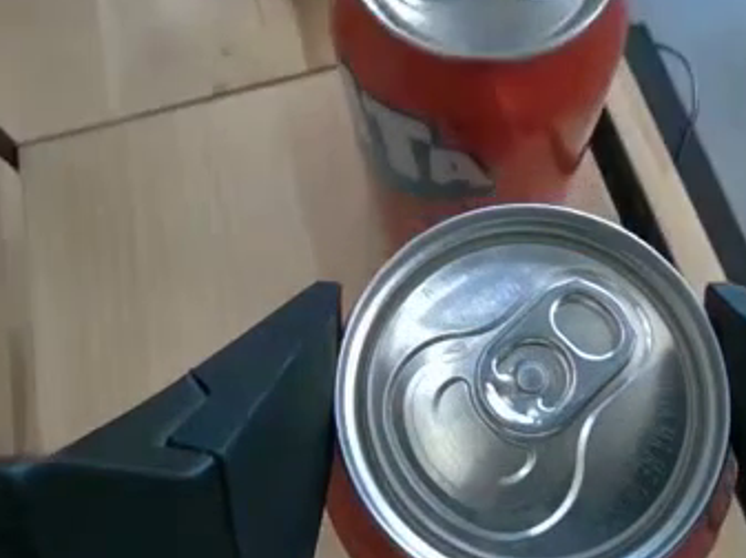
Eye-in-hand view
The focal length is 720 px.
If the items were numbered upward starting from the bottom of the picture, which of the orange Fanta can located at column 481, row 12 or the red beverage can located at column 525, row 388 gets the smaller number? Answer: The red beverage can
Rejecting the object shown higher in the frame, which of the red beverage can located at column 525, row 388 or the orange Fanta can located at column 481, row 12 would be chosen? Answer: The red beverage can
